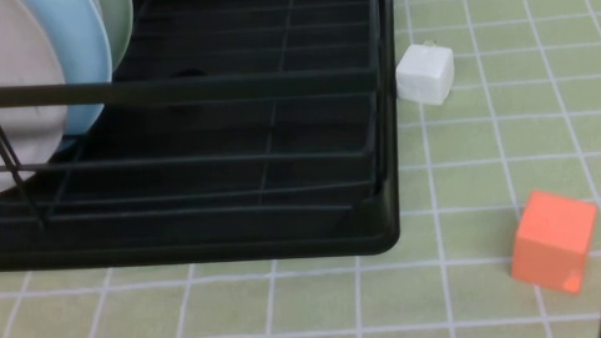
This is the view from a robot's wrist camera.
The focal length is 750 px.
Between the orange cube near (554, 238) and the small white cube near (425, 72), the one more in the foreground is the orange cube.
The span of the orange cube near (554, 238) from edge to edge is 3.9 centimetres.
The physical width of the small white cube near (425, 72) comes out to 4.7 centimetres.
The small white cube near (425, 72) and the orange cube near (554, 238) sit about 19.1 centimetres from each other.
